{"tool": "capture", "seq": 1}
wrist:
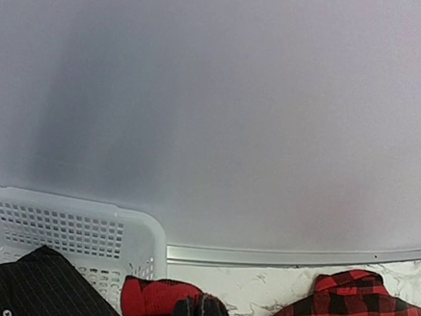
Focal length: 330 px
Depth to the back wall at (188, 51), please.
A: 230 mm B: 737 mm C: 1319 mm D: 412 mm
A
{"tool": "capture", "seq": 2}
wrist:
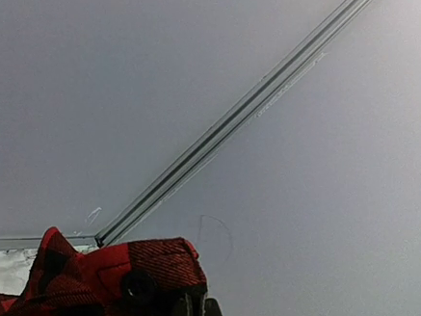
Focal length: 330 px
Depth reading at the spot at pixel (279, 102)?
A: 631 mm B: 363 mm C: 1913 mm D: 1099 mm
A
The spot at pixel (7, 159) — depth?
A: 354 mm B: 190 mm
A
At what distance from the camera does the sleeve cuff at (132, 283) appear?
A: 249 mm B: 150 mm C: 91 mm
C
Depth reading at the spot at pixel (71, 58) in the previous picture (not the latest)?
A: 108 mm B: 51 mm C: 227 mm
C
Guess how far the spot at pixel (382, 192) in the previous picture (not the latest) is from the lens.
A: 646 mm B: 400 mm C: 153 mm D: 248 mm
B
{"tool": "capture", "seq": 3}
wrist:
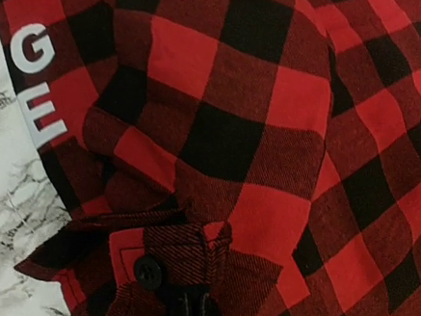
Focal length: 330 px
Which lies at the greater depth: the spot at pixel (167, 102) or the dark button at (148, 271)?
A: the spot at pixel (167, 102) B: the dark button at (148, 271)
A
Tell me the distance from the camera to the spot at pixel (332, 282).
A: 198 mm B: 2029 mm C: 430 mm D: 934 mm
A
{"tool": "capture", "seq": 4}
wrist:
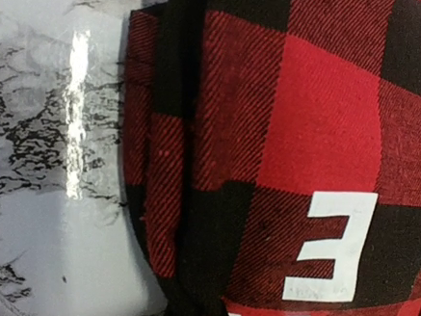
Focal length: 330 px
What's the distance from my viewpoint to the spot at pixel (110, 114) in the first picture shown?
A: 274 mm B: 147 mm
A
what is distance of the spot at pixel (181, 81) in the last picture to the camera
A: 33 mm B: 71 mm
B
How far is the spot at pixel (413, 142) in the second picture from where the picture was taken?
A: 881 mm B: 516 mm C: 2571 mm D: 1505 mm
B
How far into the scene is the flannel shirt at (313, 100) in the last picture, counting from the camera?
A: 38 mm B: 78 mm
B
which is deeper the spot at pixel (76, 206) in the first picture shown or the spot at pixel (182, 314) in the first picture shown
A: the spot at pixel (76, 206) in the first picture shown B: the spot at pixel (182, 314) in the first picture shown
A
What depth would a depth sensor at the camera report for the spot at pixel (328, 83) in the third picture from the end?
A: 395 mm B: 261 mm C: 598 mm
C
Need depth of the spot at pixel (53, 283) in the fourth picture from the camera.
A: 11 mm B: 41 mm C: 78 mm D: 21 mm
C
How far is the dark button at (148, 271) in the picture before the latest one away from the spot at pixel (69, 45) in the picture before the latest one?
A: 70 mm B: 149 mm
B
